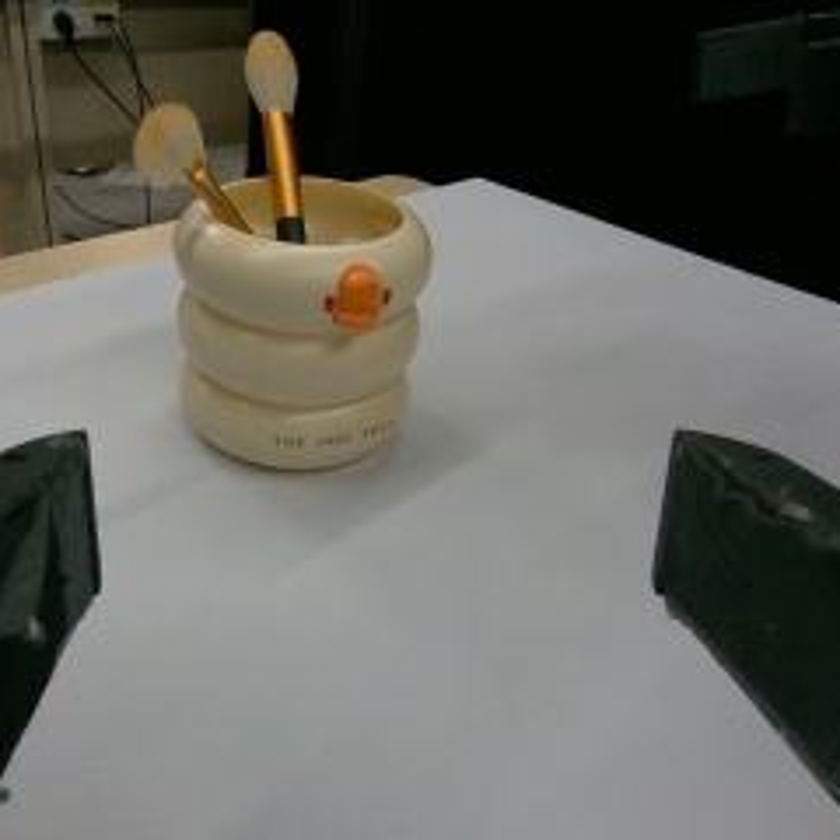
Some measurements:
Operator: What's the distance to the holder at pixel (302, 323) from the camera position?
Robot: That's 10.9 in.
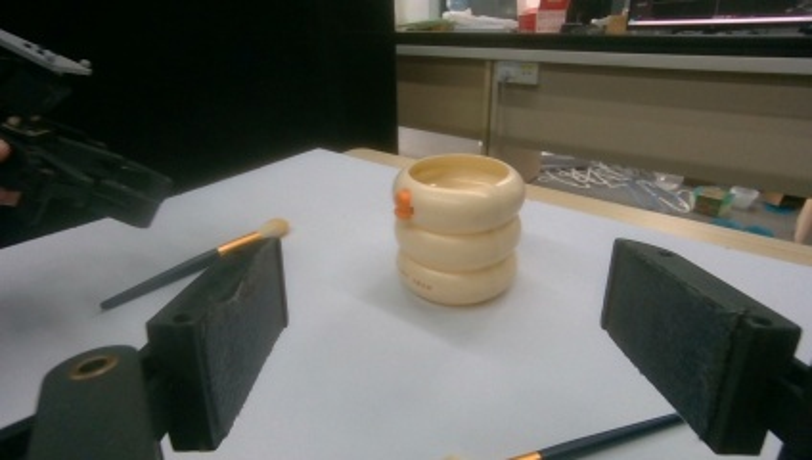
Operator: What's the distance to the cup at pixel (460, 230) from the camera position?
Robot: That's 11.8 in.
